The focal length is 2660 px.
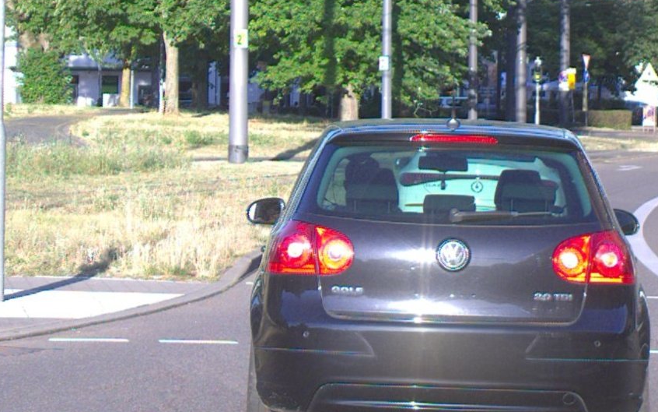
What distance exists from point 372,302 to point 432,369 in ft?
1.25

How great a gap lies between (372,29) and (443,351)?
68.3 meters

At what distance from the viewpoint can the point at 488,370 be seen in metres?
10.7

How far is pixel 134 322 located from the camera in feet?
59.9

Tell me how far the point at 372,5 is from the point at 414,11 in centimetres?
198

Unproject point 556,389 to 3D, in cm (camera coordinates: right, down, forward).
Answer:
(89, 72, 1057)

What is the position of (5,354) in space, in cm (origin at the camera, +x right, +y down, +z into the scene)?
(-191, 87, 1578)

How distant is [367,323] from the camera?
421 inches

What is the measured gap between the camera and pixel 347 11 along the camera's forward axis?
78.3m

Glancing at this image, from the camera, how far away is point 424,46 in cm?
7960

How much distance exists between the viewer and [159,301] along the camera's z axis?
19.9m

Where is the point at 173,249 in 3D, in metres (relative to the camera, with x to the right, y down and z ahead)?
(-1.40, 0.39, 23.95)

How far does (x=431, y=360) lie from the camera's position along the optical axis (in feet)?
35.5

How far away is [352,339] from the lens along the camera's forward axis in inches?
421

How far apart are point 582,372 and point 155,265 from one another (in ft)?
42.5

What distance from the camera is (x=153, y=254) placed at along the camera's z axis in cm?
2380
